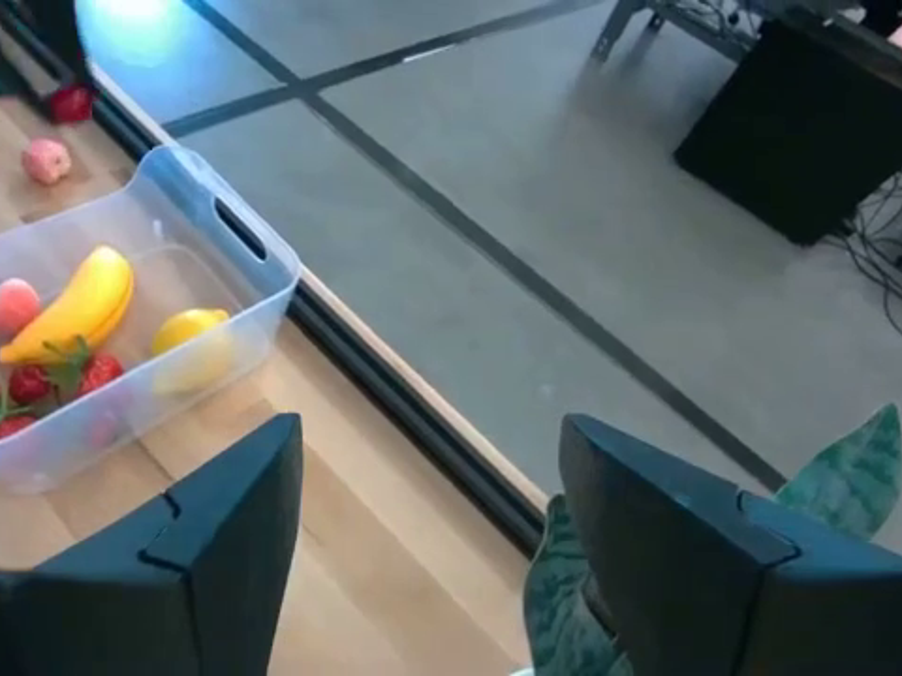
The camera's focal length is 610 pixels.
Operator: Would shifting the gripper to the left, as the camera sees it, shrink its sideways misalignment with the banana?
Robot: Yes
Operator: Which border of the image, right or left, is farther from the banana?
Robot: Right
